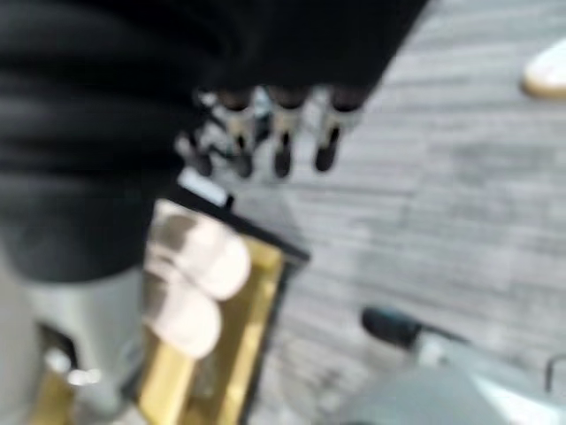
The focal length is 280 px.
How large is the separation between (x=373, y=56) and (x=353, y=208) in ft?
2.001

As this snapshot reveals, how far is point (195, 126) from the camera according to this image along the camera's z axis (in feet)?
0.270

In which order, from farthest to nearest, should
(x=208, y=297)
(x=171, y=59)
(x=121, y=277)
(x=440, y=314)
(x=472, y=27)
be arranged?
(x=472, y=27), (x=440, y=314), (x=208, y=297), (x=121, y=277), (x=171, y=59)

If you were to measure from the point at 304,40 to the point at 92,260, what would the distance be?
9.8 centimetres

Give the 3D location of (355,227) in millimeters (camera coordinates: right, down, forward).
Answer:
(203, 5, 666)

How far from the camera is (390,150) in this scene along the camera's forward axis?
66.6 centimetres

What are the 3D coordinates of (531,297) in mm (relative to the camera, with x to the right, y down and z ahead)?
(447, 123, 474)

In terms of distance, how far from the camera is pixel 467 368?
24.2 cm

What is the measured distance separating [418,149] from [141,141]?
686 mm

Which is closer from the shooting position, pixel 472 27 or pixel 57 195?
pixel 57 195

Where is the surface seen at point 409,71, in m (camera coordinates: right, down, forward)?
(0.345, -0.381, 0.691)

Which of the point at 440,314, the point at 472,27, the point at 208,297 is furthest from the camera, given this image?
the point at 472,27

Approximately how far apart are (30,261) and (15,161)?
3.5 centimetres

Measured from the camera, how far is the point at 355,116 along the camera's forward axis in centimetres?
13.4

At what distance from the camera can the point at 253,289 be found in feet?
2.134

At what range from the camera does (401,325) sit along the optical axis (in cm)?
53.8

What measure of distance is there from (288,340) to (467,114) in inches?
25.35

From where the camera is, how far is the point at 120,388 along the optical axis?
0.172 meters

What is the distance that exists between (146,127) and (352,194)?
66.4 centimetres

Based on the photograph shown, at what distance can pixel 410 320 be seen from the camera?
54.1cm

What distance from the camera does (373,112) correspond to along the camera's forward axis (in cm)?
71.4

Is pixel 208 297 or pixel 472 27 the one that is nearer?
pixel 208 297
